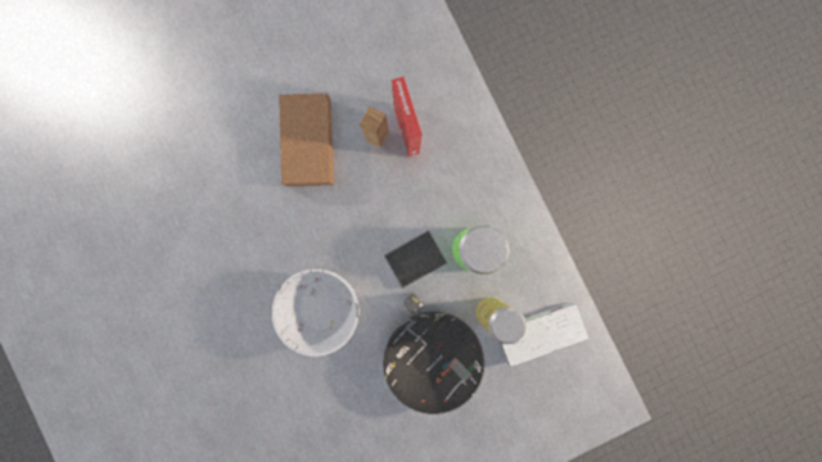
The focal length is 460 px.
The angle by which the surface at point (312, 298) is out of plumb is 90°.
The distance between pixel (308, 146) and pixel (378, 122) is 5 inches.
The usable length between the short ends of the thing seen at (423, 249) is 3 inches.
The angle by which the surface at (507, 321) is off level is 0°.
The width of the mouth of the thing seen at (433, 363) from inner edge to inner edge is 6 inches.
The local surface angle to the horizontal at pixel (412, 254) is 0°.
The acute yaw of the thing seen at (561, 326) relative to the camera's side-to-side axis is 20°.
